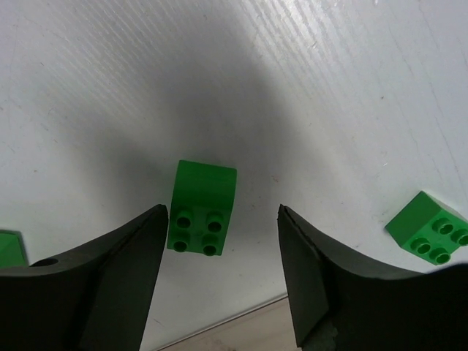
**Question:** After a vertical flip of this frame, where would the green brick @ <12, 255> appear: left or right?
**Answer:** Left.

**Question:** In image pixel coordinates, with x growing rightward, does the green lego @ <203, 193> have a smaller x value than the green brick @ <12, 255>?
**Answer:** No.

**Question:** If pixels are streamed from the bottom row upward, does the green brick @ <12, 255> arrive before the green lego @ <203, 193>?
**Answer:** Yes.

